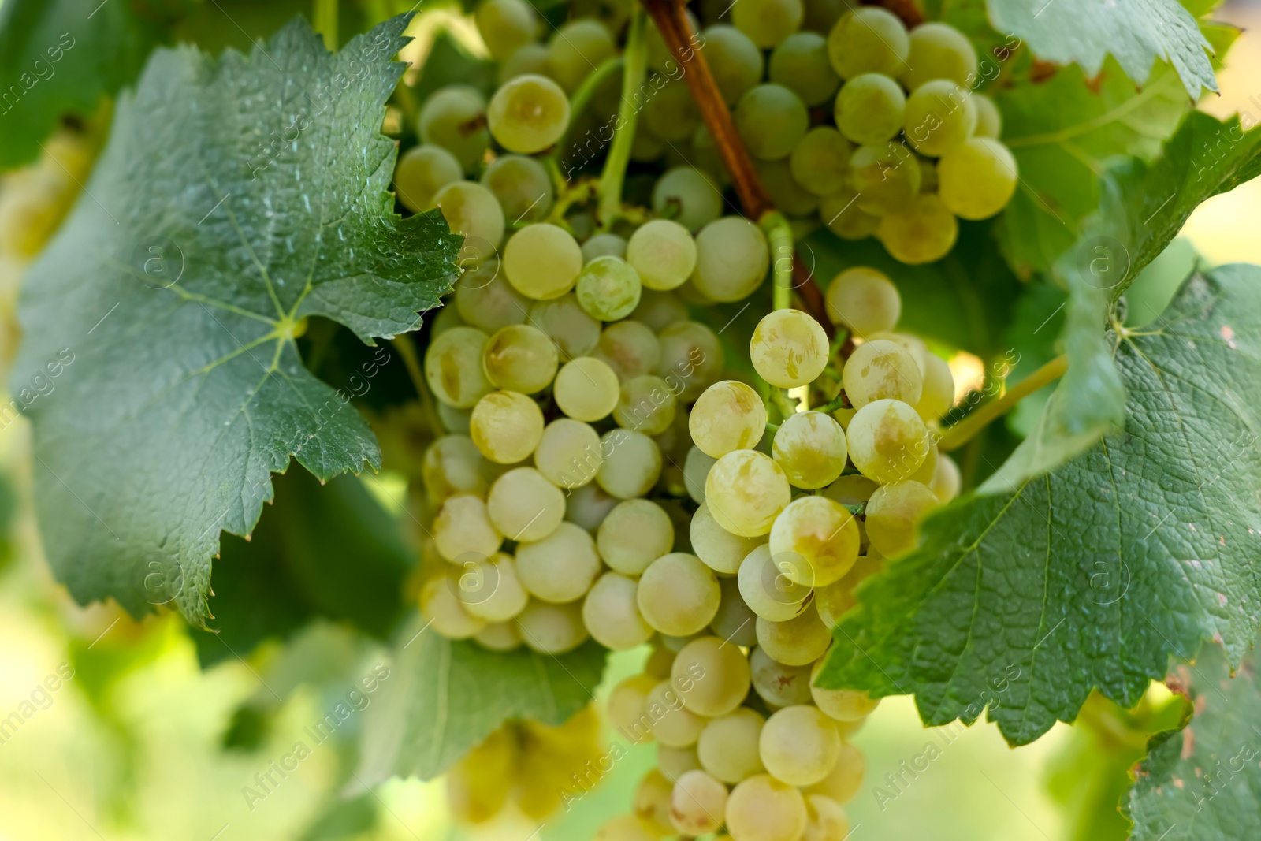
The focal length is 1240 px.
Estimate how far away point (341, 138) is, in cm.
21.3
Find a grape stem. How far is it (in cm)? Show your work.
Pixel: (1002, 405)
Edges: (937, 448), (1067, 359)
Size in pixels = sqrt((1067 - 937)**2 + (448 - 359)**2) = 158 px
True size ~ 2.8 cm
Depth = focal length * true size / size in pixels = 1240 * 2.8 / 158 = 22.0 cm
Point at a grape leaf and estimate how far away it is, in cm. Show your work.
Pixel: (216, 304)
Edges: (90, 597), (388, 21)
Size in pixels = sqrt((388 - 90)**2 + (597 - 21)**2) = 649 px
True size ~ 11.9 cm
Depth = focal length * true size / size in pixels = 1240 * 11.9 / 649 = 22.7 cm
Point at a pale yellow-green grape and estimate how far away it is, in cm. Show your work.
Pixel: (815, 541)
Edges: (796, 582), (832, 502)
Size in pixels = sqrt((832 - 796)**2 + (582 - 502)**2) = 88 px
True size ~ 1.3 cm
Depth = focal length * true size / size in pixels = 1240 * 1.3 / 88 = 18.3 cm
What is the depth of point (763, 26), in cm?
23.2
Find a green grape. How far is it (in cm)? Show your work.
Pixel: (457, 124)
Edges: (439, 88), (476, 168)
Size in pixels = sqrt((476 - 439)**2 + (168 - 88)**2) = 88 px
True size ~ 1.7 cm
Depth = focal length * true size / size in pixels = 1240 * 1.7 / 88 = 24.0 cm
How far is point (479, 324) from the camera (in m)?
0.221
